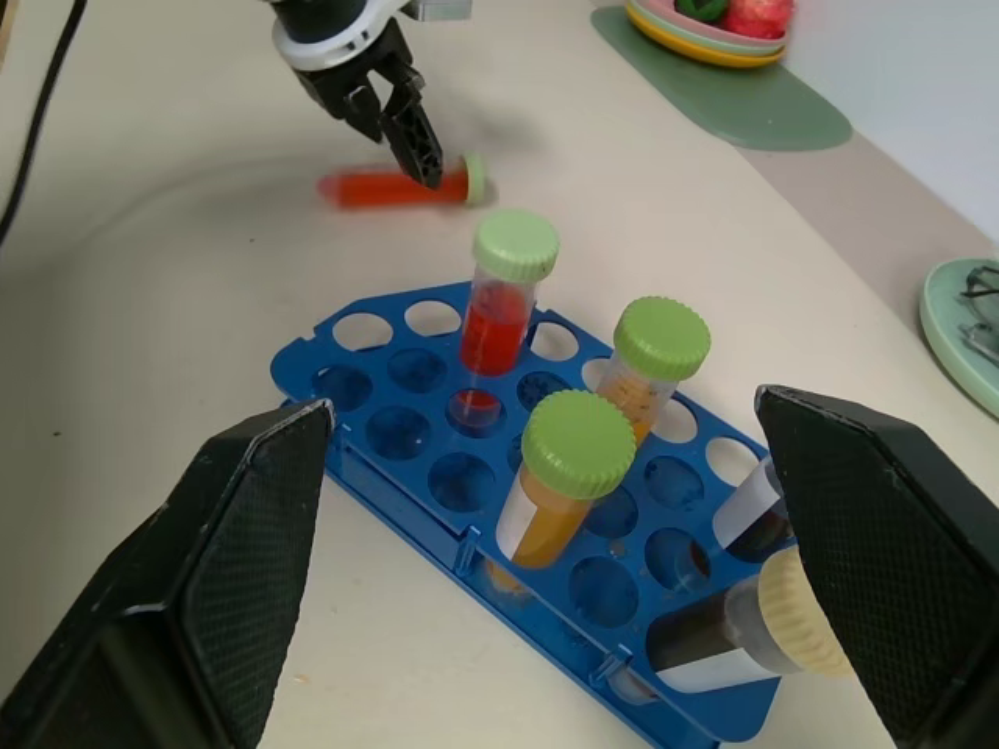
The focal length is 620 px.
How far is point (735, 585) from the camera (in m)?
0.183
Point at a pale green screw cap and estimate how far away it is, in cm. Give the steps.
Pixel: (578, 443)
Endpoints: (529, 420), (627, 469)
Apparent size = √((627 − 529)² + (469 − 420)²) = 110 px
Physical size ≈ 3.3 cm
Depth = focal length × physical size / apparent size = 620 × 3.3 / 110 = 18.6 cm
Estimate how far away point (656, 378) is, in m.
0.224
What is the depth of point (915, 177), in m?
0.588
